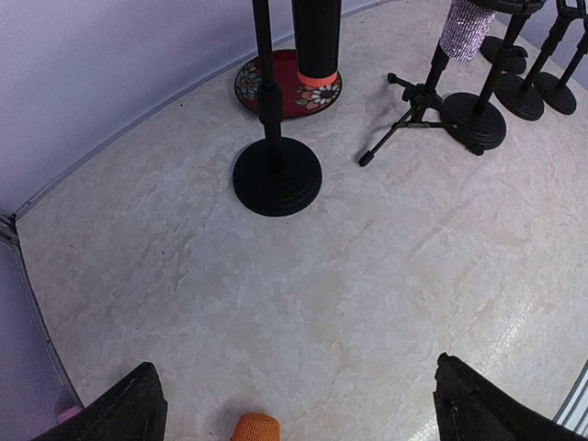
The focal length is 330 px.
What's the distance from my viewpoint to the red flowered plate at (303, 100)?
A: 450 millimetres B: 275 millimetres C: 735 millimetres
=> A
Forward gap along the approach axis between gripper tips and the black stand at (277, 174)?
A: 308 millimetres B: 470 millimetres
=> A
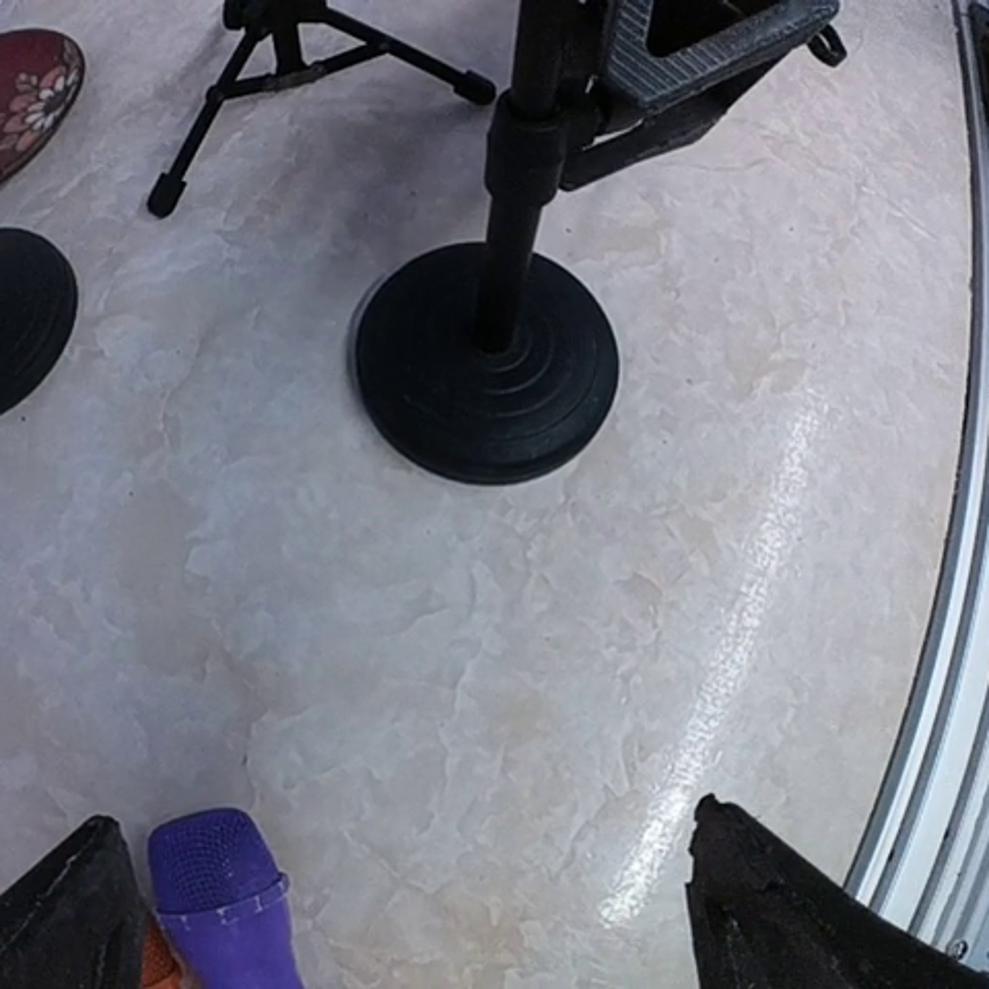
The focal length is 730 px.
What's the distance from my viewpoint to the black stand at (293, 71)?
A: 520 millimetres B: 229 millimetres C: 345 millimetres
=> C
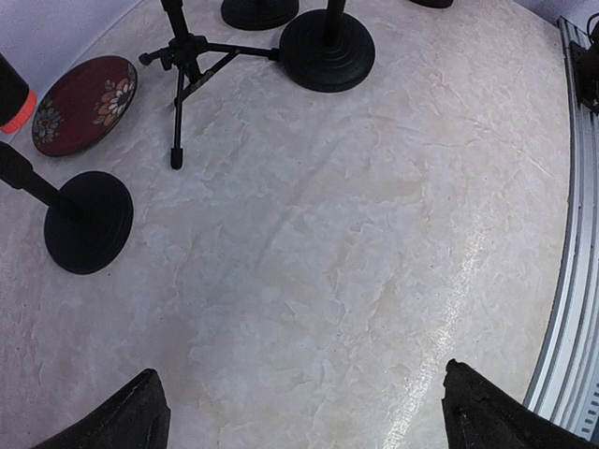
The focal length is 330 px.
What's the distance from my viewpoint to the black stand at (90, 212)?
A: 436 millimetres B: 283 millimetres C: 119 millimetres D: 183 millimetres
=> B
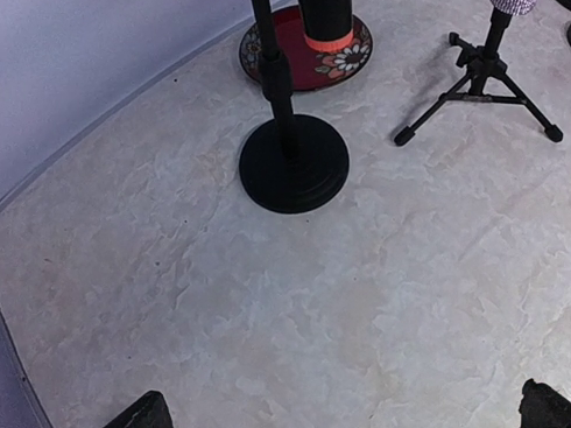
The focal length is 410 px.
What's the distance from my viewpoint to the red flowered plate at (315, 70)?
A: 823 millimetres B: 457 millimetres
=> B
